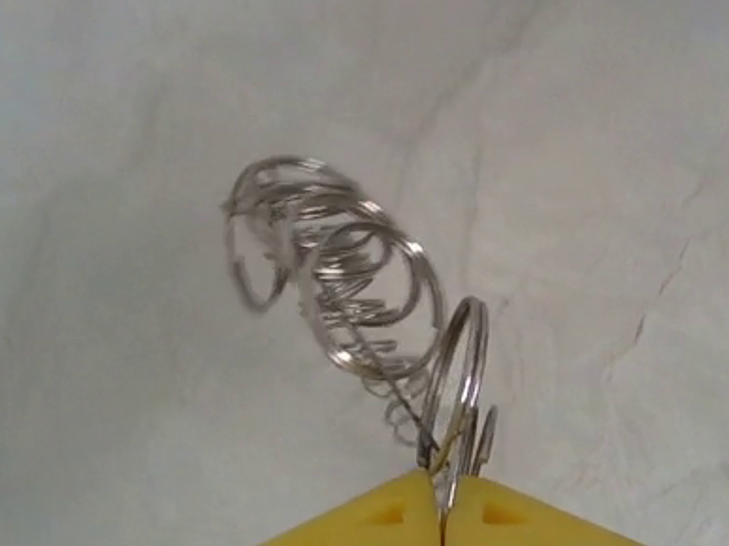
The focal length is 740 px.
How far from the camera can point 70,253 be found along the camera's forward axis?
306 mm

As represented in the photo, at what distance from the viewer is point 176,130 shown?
0.322m

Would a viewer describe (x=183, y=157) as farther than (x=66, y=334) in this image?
Yes

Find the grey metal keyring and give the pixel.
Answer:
(355, 285)

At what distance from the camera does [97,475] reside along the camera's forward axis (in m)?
0.279

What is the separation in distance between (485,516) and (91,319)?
247 millimetres

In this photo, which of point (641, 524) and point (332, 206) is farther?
point (332, 206)

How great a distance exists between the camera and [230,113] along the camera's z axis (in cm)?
32.3

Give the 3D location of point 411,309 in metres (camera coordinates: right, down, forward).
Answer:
(0.019, 0.014, 0.294)

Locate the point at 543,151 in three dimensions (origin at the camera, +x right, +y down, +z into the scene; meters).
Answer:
(0.077, -0.052, 0.312)

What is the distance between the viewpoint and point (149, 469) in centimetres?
27.9

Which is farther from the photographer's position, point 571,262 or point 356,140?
point 356,140

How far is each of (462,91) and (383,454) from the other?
159 millimetres

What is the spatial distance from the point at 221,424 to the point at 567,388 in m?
0.131

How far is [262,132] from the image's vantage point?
0.320m

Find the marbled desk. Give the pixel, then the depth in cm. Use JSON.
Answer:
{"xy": [129, 12], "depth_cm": 34.2}

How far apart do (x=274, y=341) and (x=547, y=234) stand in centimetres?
11.8

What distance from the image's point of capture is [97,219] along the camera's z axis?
0.311m

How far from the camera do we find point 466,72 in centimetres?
32.6
